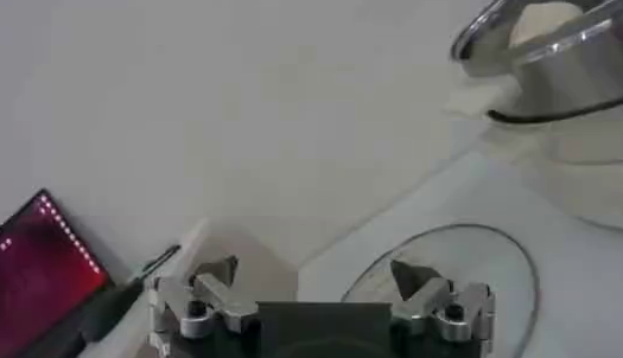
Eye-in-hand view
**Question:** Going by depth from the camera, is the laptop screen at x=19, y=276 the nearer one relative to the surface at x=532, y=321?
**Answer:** No

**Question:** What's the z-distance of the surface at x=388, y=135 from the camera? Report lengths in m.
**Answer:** Somewhere near 0.706 m.

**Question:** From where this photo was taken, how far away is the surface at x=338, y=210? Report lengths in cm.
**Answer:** Depth: 76.3 cm.

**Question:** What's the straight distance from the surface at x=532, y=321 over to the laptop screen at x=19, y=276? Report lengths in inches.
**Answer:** About 35.6 in, straight-line.

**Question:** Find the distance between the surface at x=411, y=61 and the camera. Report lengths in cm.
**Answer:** The surface at x=411, y=61 sits about 65.6 cm away.

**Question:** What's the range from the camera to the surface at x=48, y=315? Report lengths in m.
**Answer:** Roughly 0.787 m.

